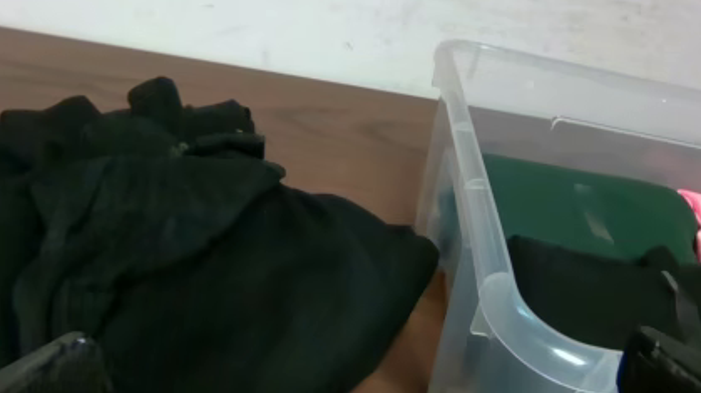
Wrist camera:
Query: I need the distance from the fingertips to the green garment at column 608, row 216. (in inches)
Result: approximately 11.4 inches
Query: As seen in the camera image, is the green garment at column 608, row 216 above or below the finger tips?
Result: above
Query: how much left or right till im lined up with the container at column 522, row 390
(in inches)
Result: right by 2.2 inches
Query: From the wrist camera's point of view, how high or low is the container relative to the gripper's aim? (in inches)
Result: down by 2.8 inches
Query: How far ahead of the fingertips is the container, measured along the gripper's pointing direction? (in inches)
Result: approximately 2.2 inches
